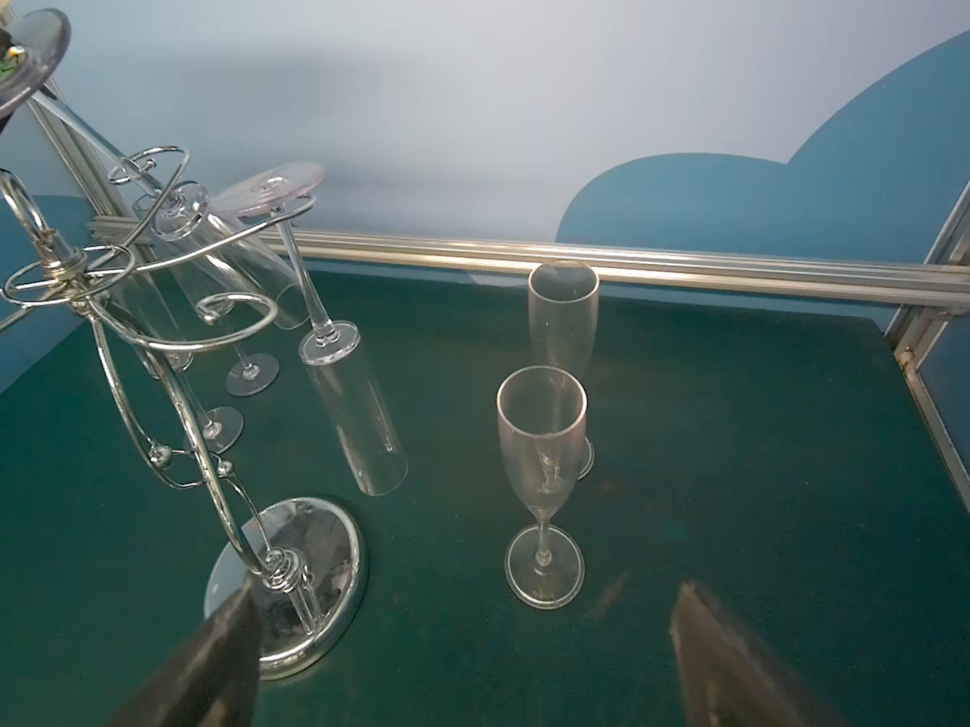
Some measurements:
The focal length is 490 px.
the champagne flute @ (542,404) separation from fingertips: 23.1 cm
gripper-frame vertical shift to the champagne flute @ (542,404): 9.7 cm down
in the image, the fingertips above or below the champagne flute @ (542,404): below
